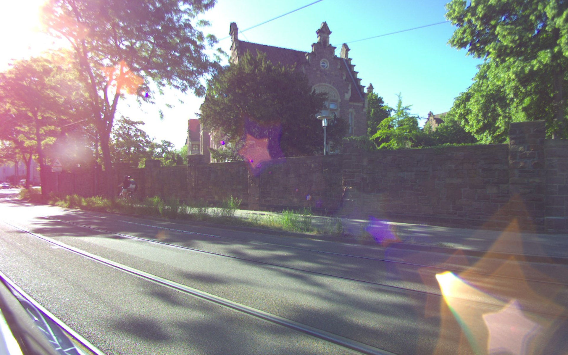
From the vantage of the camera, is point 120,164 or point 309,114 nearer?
point 309,114

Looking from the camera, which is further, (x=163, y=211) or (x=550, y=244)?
(x=163, y=211)

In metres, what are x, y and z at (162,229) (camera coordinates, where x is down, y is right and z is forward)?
(1.73, -3.94, 9.96)

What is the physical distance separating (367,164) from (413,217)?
7.28 ft

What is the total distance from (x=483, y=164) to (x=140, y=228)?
1080cm

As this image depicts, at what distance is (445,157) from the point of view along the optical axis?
8.71 meters

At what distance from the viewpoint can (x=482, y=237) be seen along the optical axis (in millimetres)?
6996

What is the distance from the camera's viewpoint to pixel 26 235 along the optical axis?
841cm

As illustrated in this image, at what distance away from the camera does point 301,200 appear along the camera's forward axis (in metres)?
11.9

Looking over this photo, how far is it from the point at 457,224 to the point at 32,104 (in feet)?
87.8

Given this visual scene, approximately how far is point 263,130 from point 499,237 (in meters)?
13.1

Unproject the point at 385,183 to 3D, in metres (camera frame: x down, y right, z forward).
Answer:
(0.24, 3.51, 9.81)

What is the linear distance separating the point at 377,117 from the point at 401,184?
56.9 meters

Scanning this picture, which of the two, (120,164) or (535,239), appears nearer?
(535,239)

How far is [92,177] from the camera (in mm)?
25177

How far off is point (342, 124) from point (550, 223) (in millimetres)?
13637

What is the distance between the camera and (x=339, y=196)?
426 inches

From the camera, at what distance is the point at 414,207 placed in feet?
30.2

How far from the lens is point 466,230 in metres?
8.05

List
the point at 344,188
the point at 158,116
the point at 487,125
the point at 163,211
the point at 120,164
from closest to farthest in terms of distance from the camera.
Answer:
the point at 344,188 < the point at 163,211 < the point at 487,125 < the point at 158,116 < the point at 120,164

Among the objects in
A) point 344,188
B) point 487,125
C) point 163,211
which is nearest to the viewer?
point 344,188

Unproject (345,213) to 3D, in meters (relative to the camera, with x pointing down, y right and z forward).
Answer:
(1.29, 2.35, 10.56)

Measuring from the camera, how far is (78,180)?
2749cm
